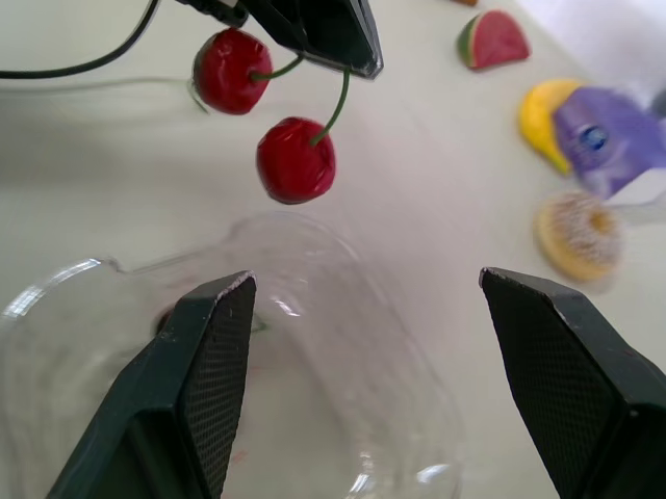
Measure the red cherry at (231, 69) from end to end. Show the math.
Actual size ~ 2.9 cm
Opposite edges: (213, 107), (249, 35)
Size in the image = sqrt((249 - 213)**2 + (107 - 35)**2) = 80 px
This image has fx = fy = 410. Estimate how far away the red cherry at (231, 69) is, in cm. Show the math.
Distance from the camera = focal length * actual size / size in the image = 410 * 2.9 / 80 = 14.9 cm
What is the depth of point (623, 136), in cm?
40.3
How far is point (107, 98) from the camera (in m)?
0.30
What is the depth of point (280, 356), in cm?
23.8
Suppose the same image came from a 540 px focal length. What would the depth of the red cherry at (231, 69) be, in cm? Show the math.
Distance from the camera = focal length * actual size / size in the image = 540 * 2.9 / 80 = 19.6 cm
